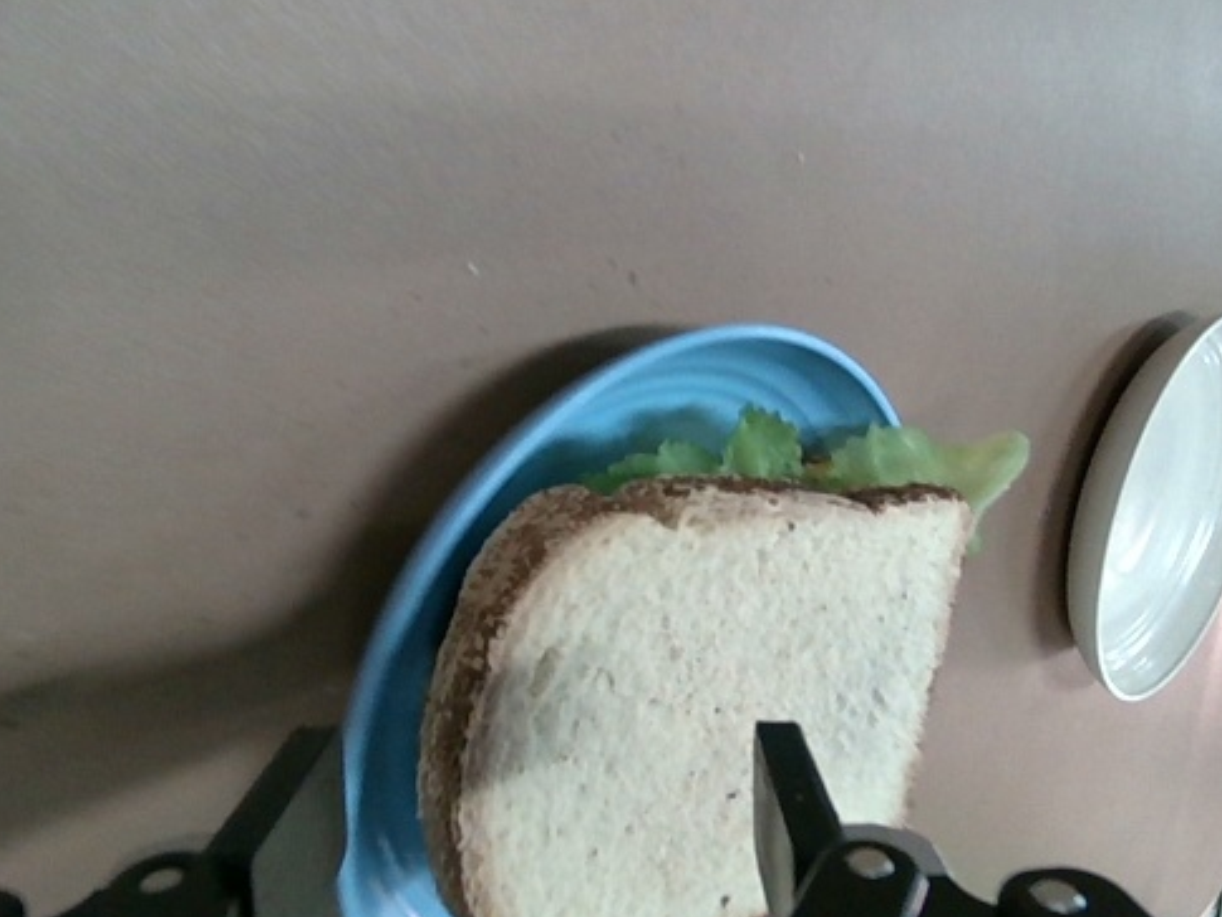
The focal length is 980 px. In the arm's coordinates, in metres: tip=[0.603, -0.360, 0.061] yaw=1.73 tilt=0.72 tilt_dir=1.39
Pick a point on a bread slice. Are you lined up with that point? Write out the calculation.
Bread slice: at (658, 615)
Going straight down, the gripper lands at: (457, 688)
Gap right in the image ~ 0.041 m
Gap up in the image ~ 0.006 m
Image right, in the arm's axes = (cos(yaw), sin(yaw)) = (cos(1.73), sin(1.73)) = (-0.159, 0.987)
Image up, in the arm's axes = (-sin(yaw), cos(yaw)) = (-0.987, -0.159)
Move = gap right * image right + gap up * image up = 0.041 * (-0.159, 0.987) + 0.006 * (-0.987, -0.159) = (-0.012, 0.040) m
New position = tip + move = (0.603, -0.360) + (-0.012, 0.040) = (0.591, -0.320) m
Length of the move = sqrt((-0.012)**2 + 0.040**2) = 0.042 m
Lined up (within 0.02 m)? 0.042 >= 0.02, so no
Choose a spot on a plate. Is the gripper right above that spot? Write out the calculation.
Plate: at (686, 386)
Going straight down, the gripper lands at: (457, 688)
Gap right in the image ~ 0.086 m
Gap up in the image ~ 0.037 m
Image right, in the arm's axes = (cos(yaw), sin(yaw)) = (cos(1.73), sin(1.73)) = (-0.159, 0.987)
Image up, in the arm's axes = (-sin(yaw), cos(yaw)) = (-0.987, -0.159)
Move = gap right * image right + gap up * image up = 0.086 * (-0.159, 0.987) + 0.037 * (-0.987, -0.159) = (-0.050, 0.079) m
New position = tip + move = (0.603, -0.360) + (-0.050, 0.079) = (0.553, -0.281) m
Length of the move = sqrt((-0.050)**2 + 0.079**2) = 0.093 m
Lined up (within 0.02 m)? 0.093 >= 0.02, so no
